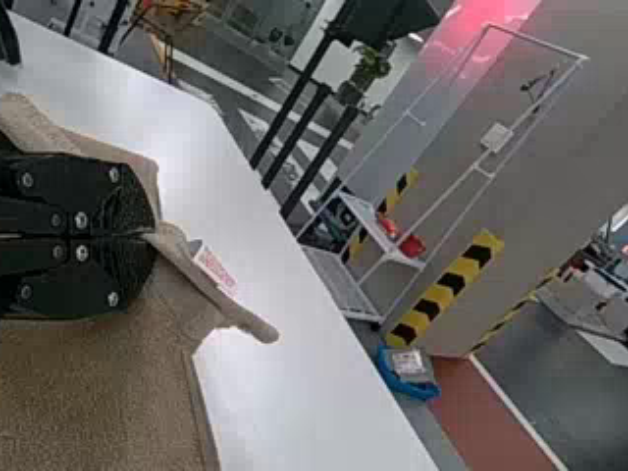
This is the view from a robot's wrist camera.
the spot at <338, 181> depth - 3.0 metres
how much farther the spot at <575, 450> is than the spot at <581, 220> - 0.4 metres
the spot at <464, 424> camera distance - 2.2 metres
